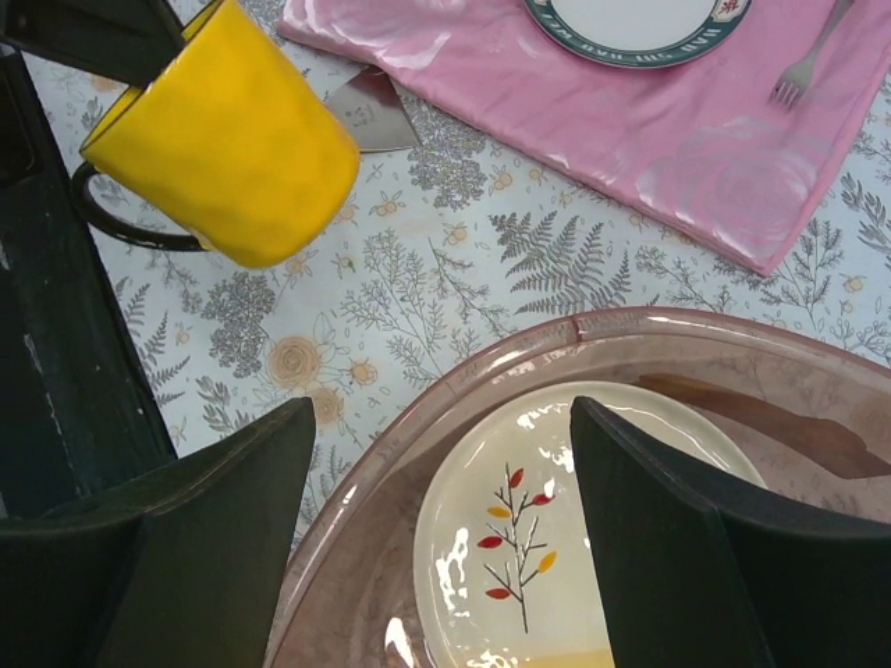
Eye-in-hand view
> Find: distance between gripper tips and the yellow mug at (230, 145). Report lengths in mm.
Close to 135 mm.
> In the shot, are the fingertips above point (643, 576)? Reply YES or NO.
YES.
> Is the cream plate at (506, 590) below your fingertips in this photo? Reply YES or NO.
YES.
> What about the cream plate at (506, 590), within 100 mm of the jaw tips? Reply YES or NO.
NO
